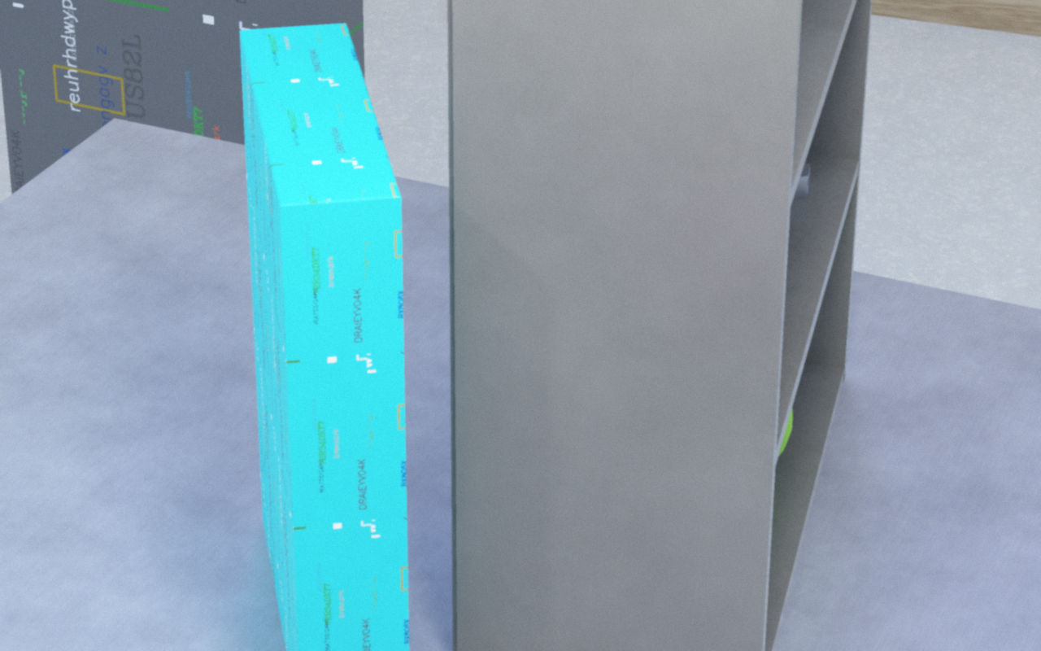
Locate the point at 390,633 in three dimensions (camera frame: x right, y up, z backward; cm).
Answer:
(-6.3, -15.0, -138.0)

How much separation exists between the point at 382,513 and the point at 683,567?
153 millimetres

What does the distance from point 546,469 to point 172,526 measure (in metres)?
0.283

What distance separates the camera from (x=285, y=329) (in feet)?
4.225

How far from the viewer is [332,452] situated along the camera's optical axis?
1.324 m

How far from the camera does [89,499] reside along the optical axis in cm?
159.0

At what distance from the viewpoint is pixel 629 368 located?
1.337 meters

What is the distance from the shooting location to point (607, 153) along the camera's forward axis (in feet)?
4.217

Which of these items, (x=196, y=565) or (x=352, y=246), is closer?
(x=352, y=246)

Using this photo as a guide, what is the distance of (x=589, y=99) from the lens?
1274mm

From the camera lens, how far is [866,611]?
4.916ft

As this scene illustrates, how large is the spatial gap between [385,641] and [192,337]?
16.51 inches

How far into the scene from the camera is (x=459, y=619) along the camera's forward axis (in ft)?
4.693

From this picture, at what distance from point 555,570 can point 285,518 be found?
13.5cm

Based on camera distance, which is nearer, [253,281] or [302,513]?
[302,513]

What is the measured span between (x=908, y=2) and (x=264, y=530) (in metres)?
2.965

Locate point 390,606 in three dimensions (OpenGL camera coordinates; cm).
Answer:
(-6.3, -13.6, -137.2)

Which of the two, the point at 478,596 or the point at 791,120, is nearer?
the point at 791,120

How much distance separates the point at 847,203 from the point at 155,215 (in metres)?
0.524

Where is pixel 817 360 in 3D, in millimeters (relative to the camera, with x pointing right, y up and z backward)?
(179, -21, -1703)

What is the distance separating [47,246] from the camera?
1.853m

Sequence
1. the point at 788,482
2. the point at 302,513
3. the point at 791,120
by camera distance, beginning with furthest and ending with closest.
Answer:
the point at 788,482 > the point at 302,513 > the point at 791,120

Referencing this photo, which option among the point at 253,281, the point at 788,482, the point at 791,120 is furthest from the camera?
the point at 788,482
